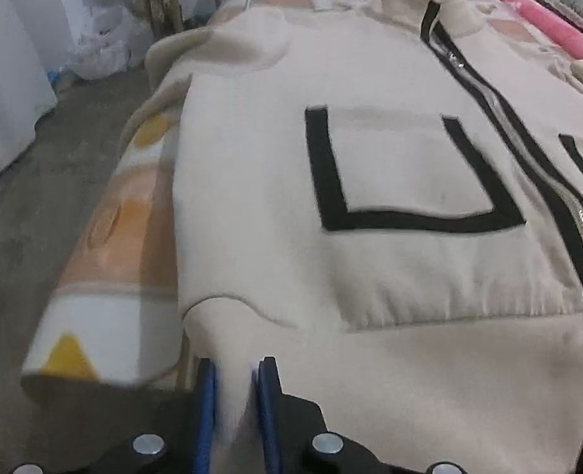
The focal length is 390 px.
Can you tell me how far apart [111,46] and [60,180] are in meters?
0.776

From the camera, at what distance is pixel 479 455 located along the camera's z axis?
11.8 cm

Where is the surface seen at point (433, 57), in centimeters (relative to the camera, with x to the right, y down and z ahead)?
(15.8, -19.4, 37.3)

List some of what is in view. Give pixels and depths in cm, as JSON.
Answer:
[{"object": "cream zip jacket", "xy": [423, 315], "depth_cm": 16.1}]

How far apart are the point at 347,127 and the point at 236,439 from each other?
0.212 meters

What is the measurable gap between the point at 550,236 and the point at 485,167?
6.5cm

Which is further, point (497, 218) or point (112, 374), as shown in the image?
point (497, 218)

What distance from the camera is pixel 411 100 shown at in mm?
295

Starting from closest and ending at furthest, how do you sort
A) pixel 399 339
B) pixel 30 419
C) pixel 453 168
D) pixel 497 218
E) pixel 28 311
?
pixel 399 339 → pixel 497 218 → pixel 453 168 → pixel 30 419 → pixel 28 311

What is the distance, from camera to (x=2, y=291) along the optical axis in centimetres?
73.7

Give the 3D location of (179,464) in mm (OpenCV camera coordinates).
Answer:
(-22, 46, 68)

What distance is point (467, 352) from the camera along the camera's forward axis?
0.150 meters

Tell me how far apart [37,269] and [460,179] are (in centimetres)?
90.8

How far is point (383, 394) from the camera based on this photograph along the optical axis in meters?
0.137

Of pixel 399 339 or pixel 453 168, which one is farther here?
pixel 453 168

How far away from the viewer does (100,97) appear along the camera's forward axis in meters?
1.346

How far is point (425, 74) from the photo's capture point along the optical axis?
1.109 ft

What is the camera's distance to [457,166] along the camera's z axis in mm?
235
